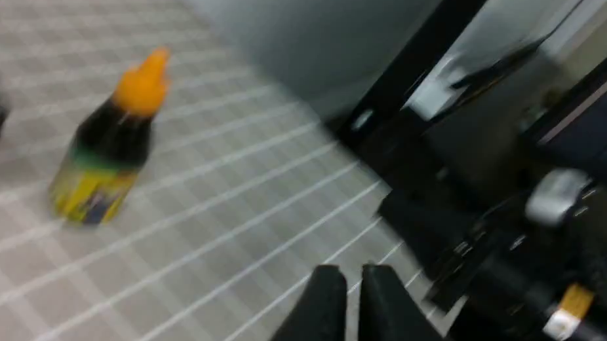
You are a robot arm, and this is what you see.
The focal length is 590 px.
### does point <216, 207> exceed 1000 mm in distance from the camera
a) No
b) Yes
a

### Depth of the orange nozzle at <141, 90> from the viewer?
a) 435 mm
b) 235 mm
a

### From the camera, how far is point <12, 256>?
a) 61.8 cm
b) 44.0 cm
b

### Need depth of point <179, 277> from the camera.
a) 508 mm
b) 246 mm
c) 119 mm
a

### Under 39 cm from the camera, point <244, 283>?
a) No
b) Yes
a

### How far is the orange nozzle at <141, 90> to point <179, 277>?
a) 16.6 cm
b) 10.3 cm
a

